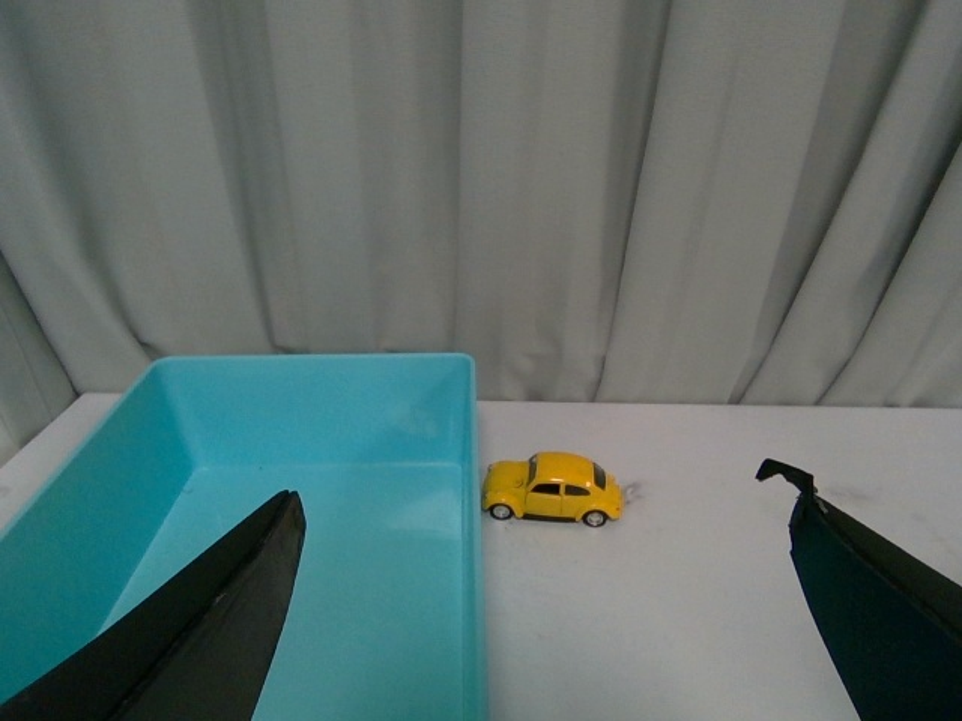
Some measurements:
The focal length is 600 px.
Query: what's the forward distance to the toy at <550, 487> from the fingertips along the gripper's axis
Reply in plain English.
Result: Looks like 25.4 cm.
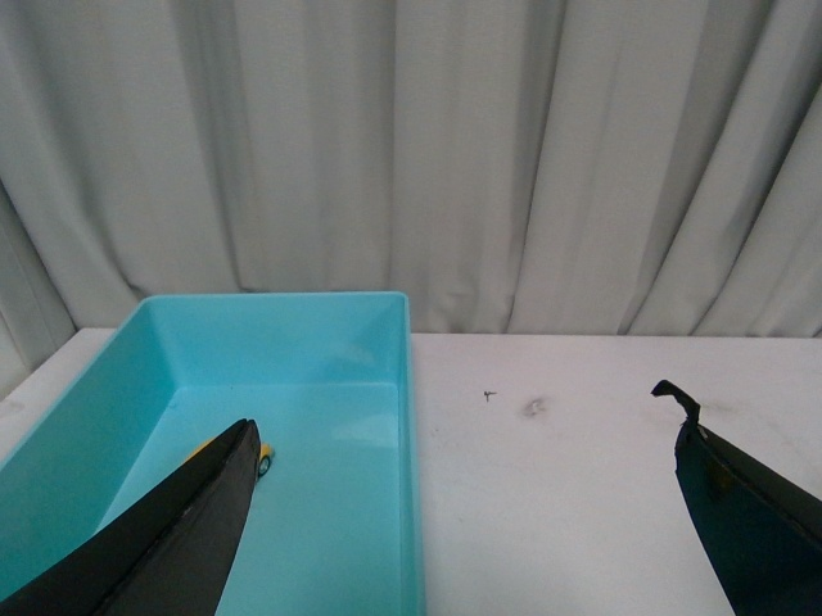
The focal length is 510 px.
Query: what's the forward distance to the turquoise bin at <385, 384> from the fingertips along the gripper's axis
Reply in plain English.
Result: Looks like 33.1 cm.
